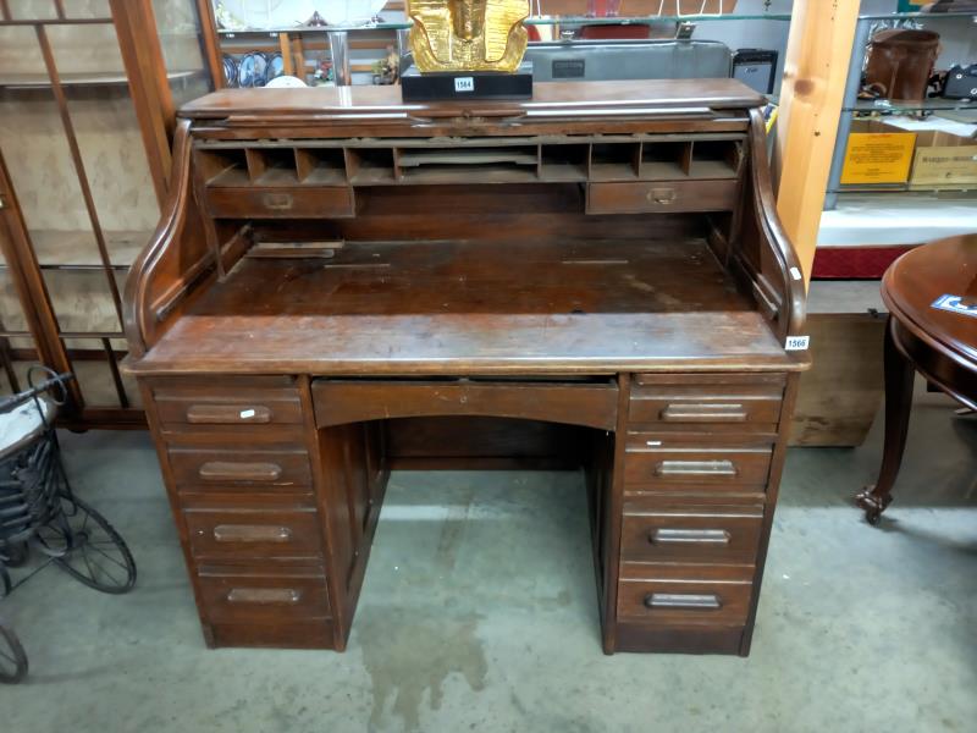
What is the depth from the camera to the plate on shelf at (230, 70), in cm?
325.9
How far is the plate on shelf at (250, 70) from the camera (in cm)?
346.3
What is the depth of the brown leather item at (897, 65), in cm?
228.5
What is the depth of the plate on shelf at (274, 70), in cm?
358.8
